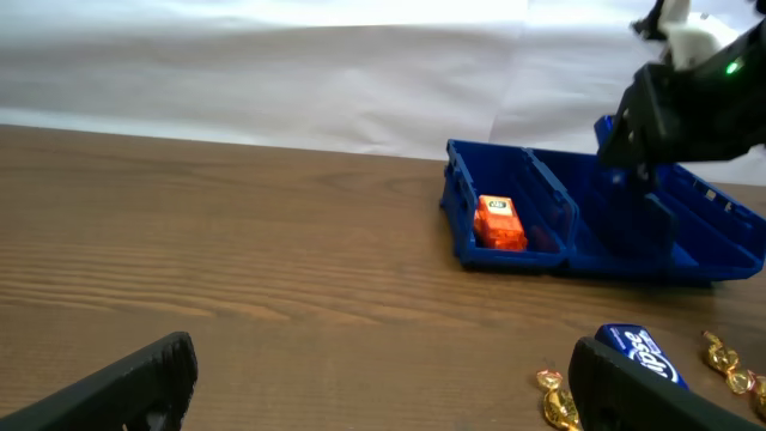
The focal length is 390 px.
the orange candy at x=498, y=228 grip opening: 47 mm
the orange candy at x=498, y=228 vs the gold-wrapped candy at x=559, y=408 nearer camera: the gold-wrapped candy
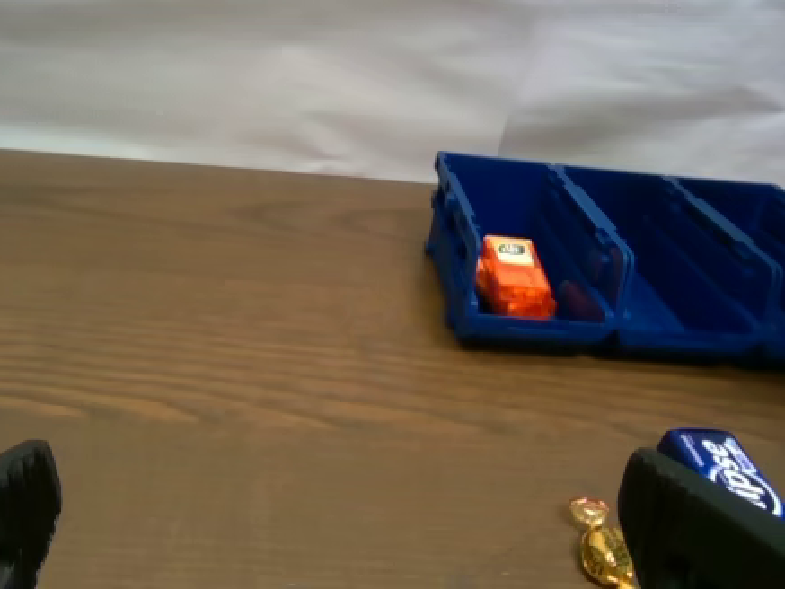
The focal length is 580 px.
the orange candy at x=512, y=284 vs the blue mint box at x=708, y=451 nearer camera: the blue mint box
